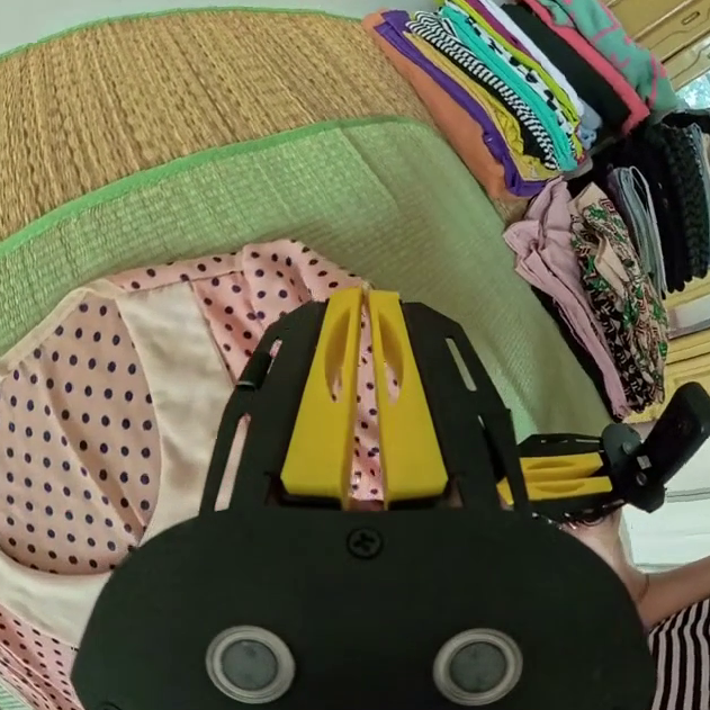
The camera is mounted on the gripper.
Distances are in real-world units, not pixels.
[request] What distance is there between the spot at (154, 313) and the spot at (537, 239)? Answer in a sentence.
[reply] The straight-line distance between the spot at (154, 313) and the spot at (537, 239) is 588 millimetres.
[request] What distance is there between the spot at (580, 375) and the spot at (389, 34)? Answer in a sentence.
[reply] The straight-line distance between the spot at (580, 375) and the spot at (389, 34) is 773 millimetres.
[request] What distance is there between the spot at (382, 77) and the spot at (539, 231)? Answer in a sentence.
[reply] The straight-line distance between the spot at (382, 77) and the spot at (539, 231) is 413 millimetres.
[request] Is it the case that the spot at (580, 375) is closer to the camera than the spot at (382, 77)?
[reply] No
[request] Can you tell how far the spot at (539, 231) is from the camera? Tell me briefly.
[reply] The depth of the spot at (539, 231) is 495 millimetres.
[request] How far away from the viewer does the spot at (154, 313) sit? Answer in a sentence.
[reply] Relative to the camera, the spot at (154, 313) sits at a depth of 221 millimetres.
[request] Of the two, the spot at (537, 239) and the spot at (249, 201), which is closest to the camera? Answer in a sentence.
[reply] For the spot at (537, 239) versus the spot at (249, 201), closer to the camera is the spot at (249, 201).
